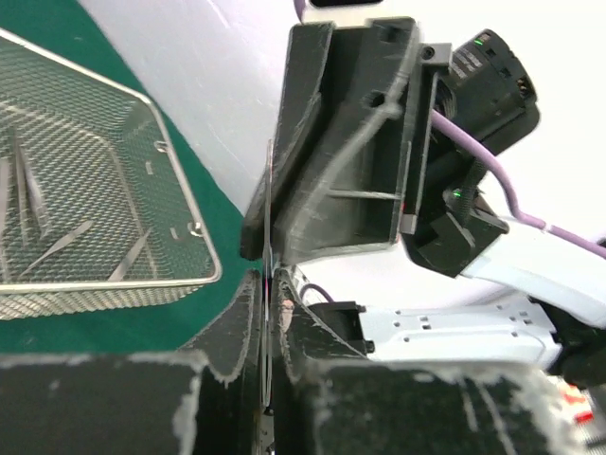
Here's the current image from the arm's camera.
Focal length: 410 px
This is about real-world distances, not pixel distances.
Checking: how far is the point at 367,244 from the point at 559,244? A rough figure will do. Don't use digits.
twenty-five centimetres
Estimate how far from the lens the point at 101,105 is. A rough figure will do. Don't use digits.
forty-five centimetres
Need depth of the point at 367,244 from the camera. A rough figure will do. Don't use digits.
seventeen centimetres
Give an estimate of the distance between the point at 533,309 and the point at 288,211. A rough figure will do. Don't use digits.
thirty-eight centimetres
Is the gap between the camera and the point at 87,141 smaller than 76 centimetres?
yep
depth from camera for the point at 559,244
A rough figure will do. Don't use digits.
thirty-five centimetres
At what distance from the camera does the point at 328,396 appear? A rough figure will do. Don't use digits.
three centimetres
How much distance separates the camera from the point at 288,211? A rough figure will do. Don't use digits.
fifteen centimetres
